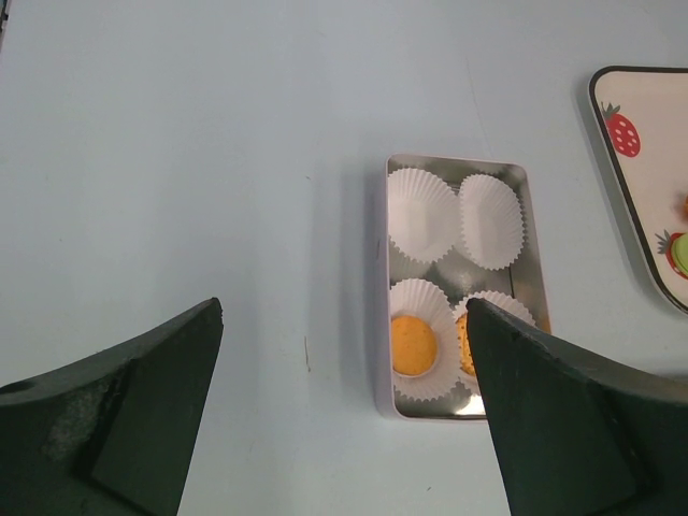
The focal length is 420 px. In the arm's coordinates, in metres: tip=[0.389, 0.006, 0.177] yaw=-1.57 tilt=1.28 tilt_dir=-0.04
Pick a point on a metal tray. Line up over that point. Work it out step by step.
Metal tray: pixel (519, 280)
Going straight down, the gripper lands at: (319, 373)
Offset right in the image ≈ 0.149 m
Offset up in the image ≈ 0.067 m
Image right, in the arm's axes = (cos(yaw), sin(yaw)) = (cos(-1.57), sin(-1.57)) = (0.001, -1.000)
Image up, in the arm's axes = (-sin(yaw), cos(yaw)) = (1.000, 0.001)
Move = offset right × image right + offset up × image up = 0.149 × (0.001, -1.000) + 0.067 × (1.000, 0.001) = (0.067, -0.149) m
Target = tip + move = (0.389, 0.006) + (0.067, -0.149) = (0.456, -0.143) m
Length of the move = √(0.067² + (-0.149)²) = 0.163 m
Lined up to begin with (within 0.02 m)? 0.163 ≥ 0.02, so no
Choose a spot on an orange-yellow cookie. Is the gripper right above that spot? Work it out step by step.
Orange-yellow cookie: pixel (414, 341)
Going straight down, the gripper lands at: (319, 373)
Offset right in the image ≈ 0.069 m
Offset up in the image ≈ 0.022 m
Image right, in the arm's axes = (cos(yaw), sin(yaw)) = (cos(-1.57), sin(-1.57)) = (0.001, -1.000)
Image up, in the arm's axes = (-sin(yaw), cos(yaw)) = (1.000, 0.001)
Move = offset right × image right + offset up × image up = 0.069 × (0.001, -1.000) + 0.022 × (1.000, 0.001) = (0.022, -0.069) m
Target = tip + move = (0.389, 0.006) + (0.022, -0.069) = (0.411, -0.063) m
Length of the move = √(0.022² + (-0.069)²) = 0.072 m
Lined up (within 0.02 m)? 0.072 ≥ 0.02, so no
